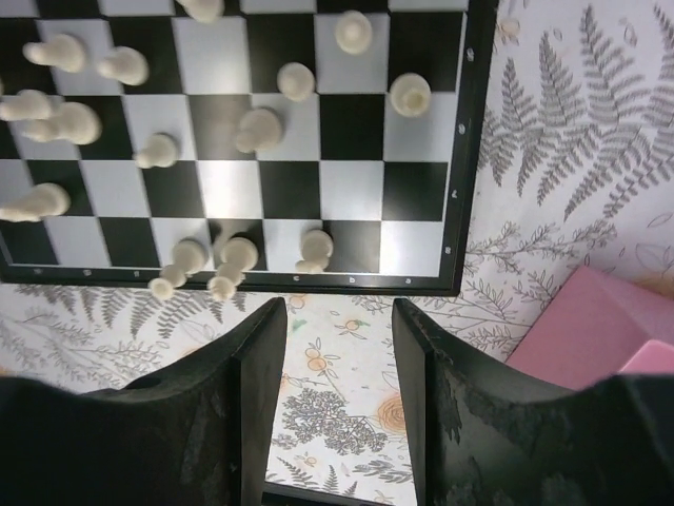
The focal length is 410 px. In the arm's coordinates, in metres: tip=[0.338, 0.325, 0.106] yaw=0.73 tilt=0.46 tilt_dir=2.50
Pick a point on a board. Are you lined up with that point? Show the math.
Board: pixel (373, 176)
Going straight down, the gripper lands at: (352, 233)
Offset right in the picture ≈ 0.010 m
Offset up in the picture ≈ 0.031 m
Picture right, in the arm's axes = (cos(yaw), sin(yaw)) = (cos(0.73), sin(0.73)) = (0.745, 0.667)
Picture up, in the arm's axes = (-sin(yaw), cos(yaw)) = (-0.667, 0.745)
Move = offset right × picture right + offset up × picture up = 0.010 × (0.745, 0.667) + 0.031 × (-0.667, 0.745) = (-0.013, 0.030) m
Goal = tip + move = (0.338, 0.325) + (-0.013, 0.030) = (0.325, 0.355) m
Distance to move = √((-0.013)² + 0.030²) = 0.033 m
Lined up (within 0.02 m)? 0.033 ≥ 0.02, so no
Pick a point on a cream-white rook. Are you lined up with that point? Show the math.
Cream-white rook: pixel (47, 199)
Going straight down, the gripper lands at: (352, 233)
Offset right in the picture ≈ -0.160 m
Offset up in the picture ≈ 0.020 m
Picture right, in the arm's axes = (cos(yaw), sin(yaw)) = (cos(0.73), sin(0.73)) = (0.745, 0.667)
Picture up, in the arm's axes = (-sin(yaw), cos(yaw)) = (-0.667, 0.745)
Move = offset right × picture right + offset up × picture up = -0.160 × (0.745, 0.667) + 0.020 × (-0.667, 0.745) = (-0.133, -0.092) m
Goal = tip + move = (0.338, 0.325) + (-0.133, -0.092) = (0.205, 0.233) m
Distance to move = √((-0.133)² + (-0.092)²) = 0.162 m
Lined up (within 0.02 m)? 0.162 ≥ 0.02, so no
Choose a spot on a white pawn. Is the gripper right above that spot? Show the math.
White pawn: pixel (64, 53)
Going straight down, the gripper lands at: (352, 233)
Offset right in the picture ≈ -0.127 m
Offset up in the picture ≈ 0.089 m
Picture right, in the arm's axes = (cos(yaw), sin(yaw)) = (cos(0.73), sin(0.73)) = (0.745, 0.667)
Picture up, in the arm's axes = (-sin(yaw), cos(yaw)) = (-0.667, 0.745)
Move = offset right × picture right + offset up × picture up = -0.127 × (0.745, 0.667) + 0.089 × (-0.667, 0.745) = (-0.154, -0.018) m
Goal = tip + move = (0.338, 0.325) + (-0.154, -0.018) = (0.184, 0.307) m
Distance to move = √((-0.154)² + (-0.018)²) = 0.155 m
Lined up (within 0.02 m)? 0.155 ≥ 0.02, so no
